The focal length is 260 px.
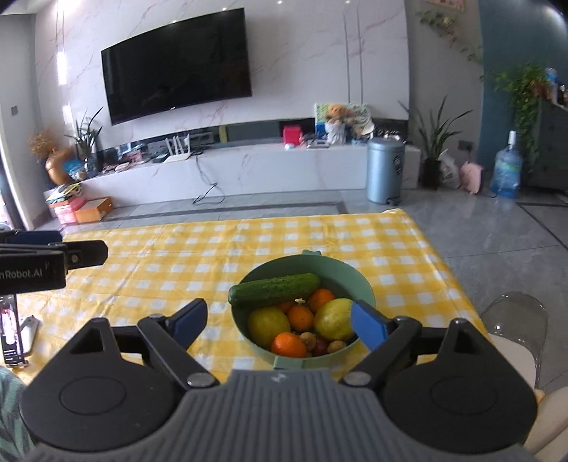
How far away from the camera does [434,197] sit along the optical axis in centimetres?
172.0

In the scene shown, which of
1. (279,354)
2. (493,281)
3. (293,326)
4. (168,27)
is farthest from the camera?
(168,27)

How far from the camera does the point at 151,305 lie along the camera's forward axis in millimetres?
465

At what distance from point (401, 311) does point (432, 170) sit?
180.5cm

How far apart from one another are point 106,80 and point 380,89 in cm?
219.2

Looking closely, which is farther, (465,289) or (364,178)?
(364,178)

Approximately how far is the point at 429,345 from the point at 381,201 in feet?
5.667

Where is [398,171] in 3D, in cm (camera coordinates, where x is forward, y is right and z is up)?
(153.3, 74.9, 42.5)

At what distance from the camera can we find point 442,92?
5.371 ft

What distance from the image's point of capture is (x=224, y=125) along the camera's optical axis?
191.4 cm

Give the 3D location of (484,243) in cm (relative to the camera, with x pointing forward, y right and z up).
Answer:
(119.9, 117.0, -2.8)

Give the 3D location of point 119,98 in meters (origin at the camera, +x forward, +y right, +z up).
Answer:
(1.640, -1.298, 1.132)

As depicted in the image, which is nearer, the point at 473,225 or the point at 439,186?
the point at 473,225

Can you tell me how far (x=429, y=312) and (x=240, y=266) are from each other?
0.381 metres

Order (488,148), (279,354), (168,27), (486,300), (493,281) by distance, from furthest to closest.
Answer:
1. (488,148)
2. (168,27)
3. (493,281)
4. (486,300)
5. (279,354)

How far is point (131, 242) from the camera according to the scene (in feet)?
2.215

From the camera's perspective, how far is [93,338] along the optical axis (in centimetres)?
6.9

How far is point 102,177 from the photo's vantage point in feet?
6.083

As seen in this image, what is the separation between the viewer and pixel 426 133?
1.789 m

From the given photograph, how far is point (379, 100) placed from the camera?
5.712 feet

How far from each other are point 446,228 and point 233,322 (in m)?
1.436

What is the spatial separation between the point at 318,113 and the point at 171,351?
2.017 meters

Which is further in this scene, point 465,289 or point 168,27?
point 168,27
